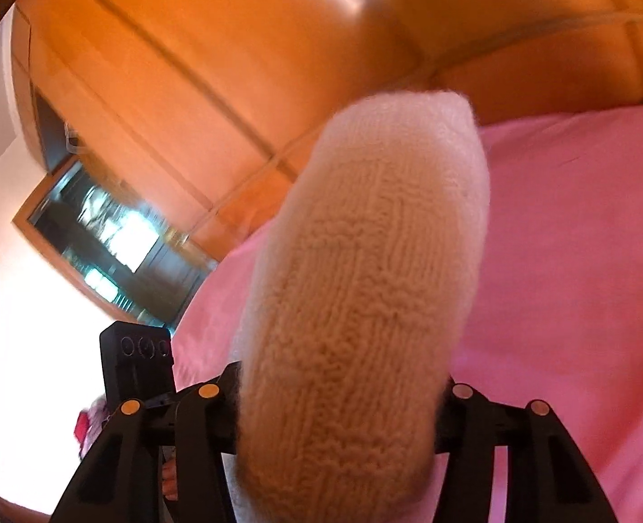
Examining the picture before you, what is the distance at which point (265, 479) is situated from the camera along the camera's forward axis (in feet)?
0.201

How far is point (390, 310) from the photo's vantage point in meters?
0.071

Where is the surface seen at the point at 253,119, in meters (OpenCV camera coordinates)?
(-0.152, -0.315, 0.546)

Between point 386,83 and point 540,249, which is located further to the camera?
point 386,83

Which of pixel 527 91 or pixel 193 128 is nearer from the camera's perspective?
pixel 527 91

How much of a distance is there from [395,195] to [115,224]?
3.887 meters

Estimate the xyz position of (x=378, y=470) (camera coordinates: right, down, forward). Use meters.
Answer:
(0.015, 0.058, 0.059)

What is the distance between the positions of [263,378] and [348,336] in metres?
0.028

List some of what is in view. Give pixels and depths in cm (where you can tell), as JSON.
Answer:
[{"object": "knit", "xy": [356, 306], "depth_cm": 7.1}, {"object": "glass-fronted cabinet", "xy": [107, 237]}]

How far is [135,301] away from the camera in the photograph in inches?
112.35

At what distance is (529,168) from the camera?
25.9cm

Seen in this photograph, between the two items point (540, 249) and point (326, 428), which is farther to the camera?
point (540, 249)

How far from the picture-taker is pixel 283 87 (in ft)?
1.524

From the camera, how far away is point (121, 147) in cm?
74.8

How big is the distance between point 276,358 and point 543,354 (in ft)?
0.693

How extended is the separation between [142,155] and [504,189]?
0.988m

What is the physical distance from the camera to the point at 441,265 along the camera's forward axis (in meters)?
0.077

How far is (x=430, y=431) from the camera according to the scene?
66 mm
